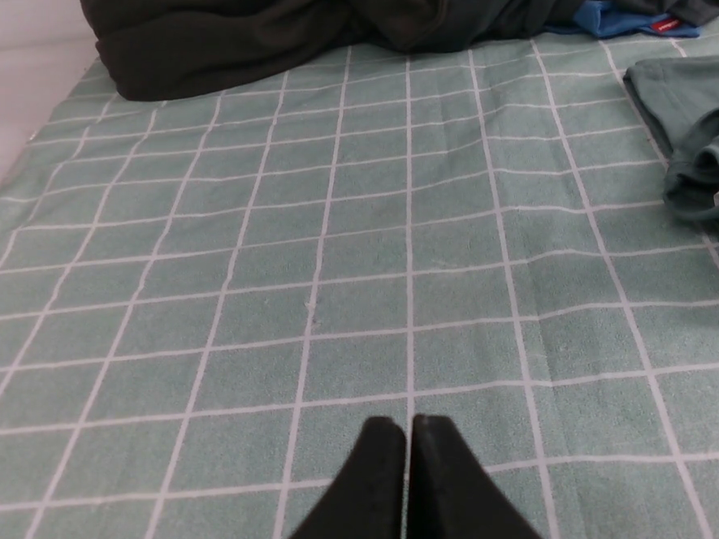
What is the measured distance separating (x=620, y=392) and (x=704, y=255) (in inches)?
3.78

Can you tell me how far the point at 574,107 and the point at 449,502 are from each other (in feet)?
1.391

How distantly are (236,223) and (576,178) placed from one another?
195mm

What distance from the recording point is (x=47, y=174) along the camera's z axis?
51.9 centimetres

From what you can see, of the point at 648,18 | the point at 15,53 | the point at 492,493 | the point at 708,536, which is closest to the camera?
the point at 492,493

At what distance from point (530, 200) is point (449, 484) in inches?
12.59

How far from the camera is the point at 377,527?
3.18 inches

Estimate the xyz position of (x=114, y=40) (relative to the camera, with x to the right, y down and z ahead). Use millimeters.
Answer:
(-190, -179, 587)

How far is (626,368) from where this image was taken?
11.49 inches

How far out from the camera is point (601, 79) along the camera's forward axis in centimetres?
49.2

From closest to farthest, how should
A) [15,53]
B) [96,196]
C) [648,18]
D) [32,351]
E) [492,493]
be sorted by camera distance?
[492,493], [32,351], [96,196], [648,18], [15,53]

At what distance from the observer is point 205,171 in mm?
487

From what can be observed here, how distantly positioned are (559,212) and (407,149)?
0.121 metres

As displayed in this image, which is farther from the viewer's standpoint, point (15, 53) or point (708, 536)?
point (15, 53)

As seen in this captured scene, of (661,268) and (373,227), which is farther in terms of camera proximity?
(373,227)

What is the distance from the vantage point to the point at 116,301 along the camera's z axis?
1.280 feet

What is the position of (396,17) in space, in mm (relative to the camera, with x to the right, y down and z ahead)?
(28, -189, 554)

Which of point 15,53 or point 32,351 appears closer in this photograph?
point 32,351

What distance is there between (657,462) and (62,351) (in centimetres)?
27.5

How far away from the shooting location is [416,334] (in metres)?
0.330

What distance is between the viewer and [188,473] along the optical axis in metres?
0.291

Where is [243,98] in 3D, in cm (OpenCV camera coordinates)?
(-8.9, -13.1, 57.0)

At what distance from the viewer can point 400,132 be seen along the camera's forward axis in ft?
1.587
